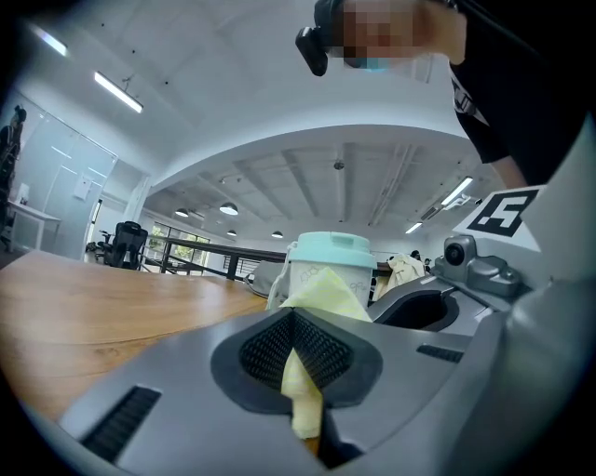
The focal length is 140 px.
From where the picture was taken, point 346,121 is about 1055 mm away.
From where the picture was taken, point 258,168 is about 4076 mm away.
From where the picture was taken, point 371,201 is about 4833 mm away.
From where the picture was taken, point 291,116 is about 1322 mm away.
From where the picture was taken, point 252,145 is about 1406 mm away.
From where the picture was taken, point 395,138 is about 1038 mm away.
